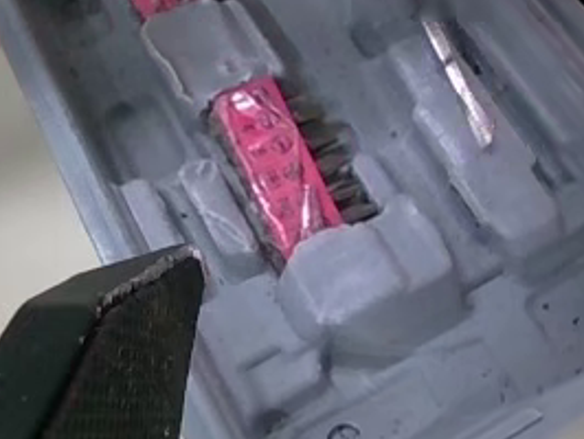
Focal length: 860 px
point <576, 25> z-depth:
8.5in
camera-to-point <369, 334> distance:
7.6in
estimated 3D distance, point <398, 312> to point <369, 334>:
0.3in
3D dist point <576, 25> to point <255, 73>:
3.3in
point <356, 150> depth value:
8.6in
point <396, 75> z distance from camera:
8.7in
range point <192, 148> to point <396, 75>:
2.2in
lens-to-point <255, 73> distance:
8.8in
